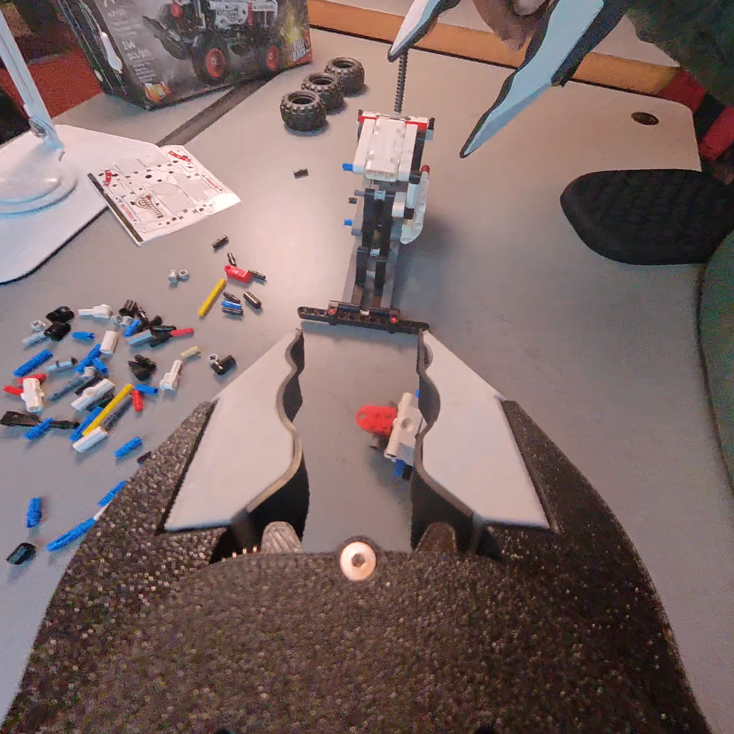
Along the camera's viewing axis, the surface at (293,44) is 44.9cm out.
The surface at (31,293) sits 25.2cm from the camera.
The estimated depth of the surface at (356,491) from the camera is 19.1cm.
